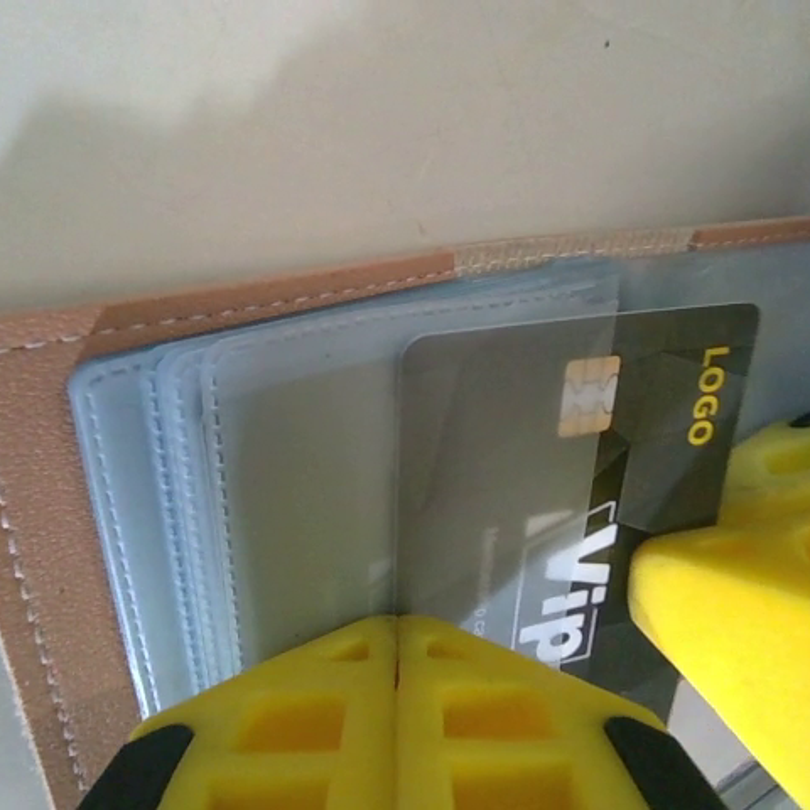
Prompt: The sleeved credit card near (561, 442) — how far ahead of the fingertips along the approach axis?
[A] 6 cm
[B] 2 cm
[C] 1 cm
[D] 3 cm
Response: [C] 1 cm

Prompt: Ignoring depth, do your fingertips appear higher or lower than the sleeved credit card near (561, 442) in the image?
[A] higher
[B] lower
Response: [B] lower

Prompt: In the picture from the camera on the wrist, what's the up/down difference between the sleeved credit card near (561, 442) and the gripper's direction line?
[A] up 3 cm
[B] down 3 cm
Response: [A] up 3 cm

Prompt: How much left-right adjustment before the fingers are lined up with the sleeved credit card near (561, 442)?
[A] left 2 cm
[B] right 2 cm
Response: [B] right 2 cm

